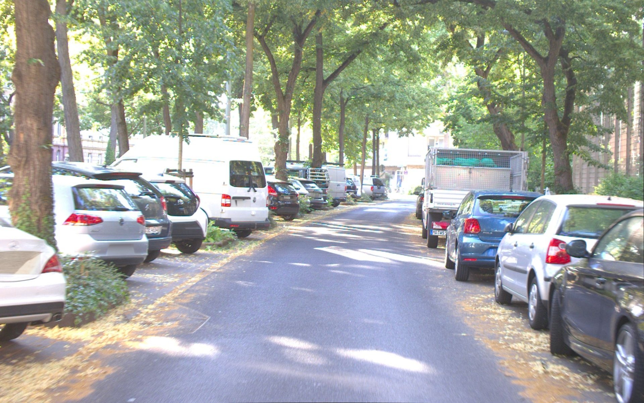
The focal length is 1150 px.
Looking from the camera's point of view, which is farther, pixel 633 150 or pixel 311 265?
pixel 633 150

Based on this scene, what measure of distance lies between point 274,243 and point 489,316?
14113mm

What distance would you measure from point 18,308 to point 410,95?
5786 cm

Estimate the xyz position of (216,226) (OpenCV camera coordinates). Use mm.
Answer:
(-1998, 561, 22136)

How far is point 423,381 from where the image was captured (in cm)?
901

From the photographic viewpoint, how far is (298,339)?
1141 cm

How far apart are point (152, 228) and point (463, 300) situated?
450cm

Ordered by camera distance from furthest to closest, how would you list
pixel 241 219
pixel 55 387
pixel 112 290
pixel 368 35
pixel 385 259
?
1. pixel 368 35
2. pixel 241 219
3. pixel 385 259
4. pixel 112 290
5. pixel 55 387

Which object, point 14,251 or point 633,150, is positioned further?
point 633,150

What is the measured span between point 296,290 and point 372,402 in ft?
26.4

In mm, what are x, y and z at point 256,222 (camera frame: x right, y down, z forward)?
(-1525, 604, 27518)

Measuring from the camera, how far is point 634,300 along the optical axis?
26.0 feet

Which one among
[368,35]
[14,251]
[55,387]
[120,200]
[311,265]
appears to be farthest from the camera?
[368,35]

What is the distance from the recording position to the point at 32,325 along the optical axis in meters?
9.51

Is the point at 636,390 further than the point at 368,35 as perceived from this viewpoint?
No

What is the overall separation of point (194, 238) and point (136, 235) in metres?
5.64

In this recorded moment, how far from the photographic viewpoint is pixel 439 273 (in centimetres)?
1953

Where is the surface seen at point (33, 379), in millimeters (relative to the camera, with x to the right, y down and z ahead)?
(-2188, 1381, 8775)

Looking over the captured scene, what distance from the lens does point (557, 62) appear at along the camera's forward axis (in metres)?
34.6

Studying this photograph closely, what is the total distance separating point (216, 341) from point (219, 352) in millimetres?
797

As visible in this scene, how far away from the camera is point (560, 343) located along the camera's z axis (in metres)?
10.2

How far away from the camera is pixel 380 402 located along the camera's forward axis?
8154 millimetres

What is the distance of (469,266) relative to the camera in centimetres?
1761
